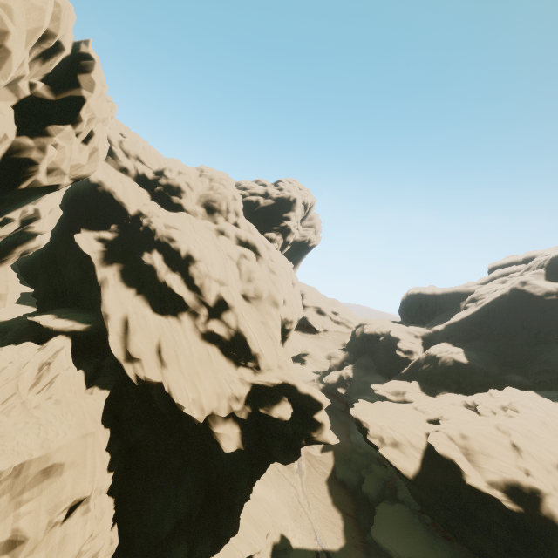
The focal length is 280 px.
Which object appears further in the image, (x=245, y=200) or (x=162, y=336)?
(x=245, y=200)

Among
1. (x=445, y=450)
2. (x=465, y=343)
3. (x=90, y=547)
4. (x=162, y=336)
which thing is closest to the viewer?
(x=90, y=547)

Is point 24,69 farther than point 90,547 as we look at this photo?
No

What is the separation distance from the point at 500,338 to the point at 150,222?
6542cm

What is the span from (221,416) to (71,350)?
1273 centimetres

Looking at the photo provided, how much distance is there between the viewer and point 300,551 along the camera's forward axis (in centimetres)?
3422

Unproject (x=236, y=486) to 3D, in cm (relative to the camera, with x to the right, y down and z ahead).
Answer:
(-357, 1757, 2358)

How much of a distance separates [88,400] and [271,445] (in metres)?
15.0

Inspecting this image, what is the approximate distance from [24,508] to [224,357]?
14.9m

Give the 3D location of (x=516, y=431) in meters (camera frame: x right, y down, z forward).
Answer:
(25.49, 16.33, 29.94)

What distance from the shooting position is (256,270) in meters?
32.9

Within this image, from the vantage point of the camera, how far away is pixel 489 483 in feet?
84.1

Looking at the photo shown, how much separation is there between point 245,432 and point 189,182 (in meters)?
31.3

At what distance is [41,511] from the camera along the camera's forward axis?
43.1 feet

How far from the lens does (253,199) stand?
51.9 m

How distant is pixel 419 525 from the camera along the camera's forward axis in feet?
115

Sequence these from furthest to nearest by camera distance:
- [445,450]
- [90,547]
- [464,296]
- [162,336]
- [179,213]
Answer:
[464,296] → [179,213] → [445,450] → [162,336] → [90,547]

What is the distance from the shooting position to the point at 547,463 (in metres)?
26.9

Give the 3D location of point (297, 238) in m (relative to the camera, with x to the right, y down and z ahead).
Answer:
(4.26, -9.20, 63.34)

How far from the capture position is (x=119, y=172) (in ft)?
115

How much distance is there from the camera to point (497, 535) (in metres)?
25.2

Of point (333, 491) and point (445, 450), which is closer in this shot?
point (445, 450)

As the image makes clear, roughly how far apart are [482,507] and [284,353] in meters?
23.9
